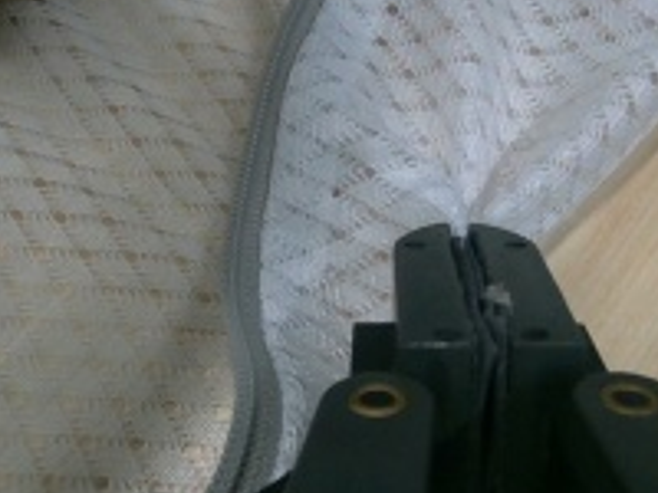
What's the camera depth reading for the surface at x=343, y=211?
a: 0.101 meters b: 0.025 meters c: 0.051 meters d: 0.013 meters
a

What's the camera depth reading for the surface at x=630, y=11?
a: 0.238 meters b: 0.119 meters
b

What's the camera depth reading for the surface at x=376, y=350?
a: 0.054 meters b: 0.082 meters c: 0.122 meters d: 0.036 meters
b

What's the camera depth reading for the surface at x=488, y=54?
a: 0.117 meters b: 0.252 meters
a

